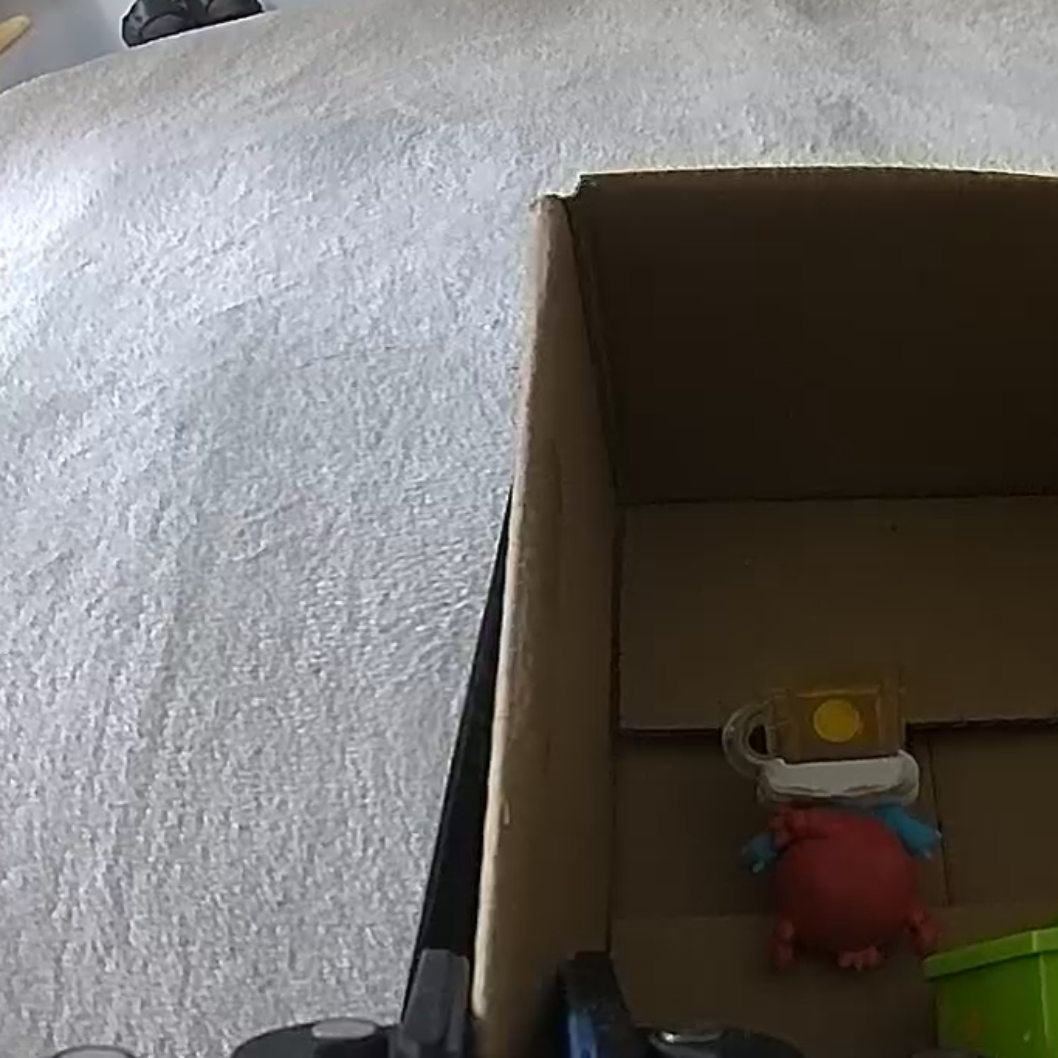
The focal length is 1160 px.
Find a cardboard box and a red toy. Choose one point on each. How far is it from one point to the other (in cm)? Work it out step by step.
Cardboard box: at (1052, 456), depth ≈ 22.3 cm
Red toy: at (845, 883), depth ≈ 17.8 cm
Gap across the image ≈ 10.2 cm
Depth gap = 22.3 − 17.8 = 4.5 cm
Total distance = √(gap across the image² + depth gap²) = √(10.2² + 4.5²) = 11.1 cm
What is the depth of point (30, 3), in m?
1.930
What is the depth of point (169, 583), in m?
0.277
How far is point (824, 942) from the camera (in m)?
0.180
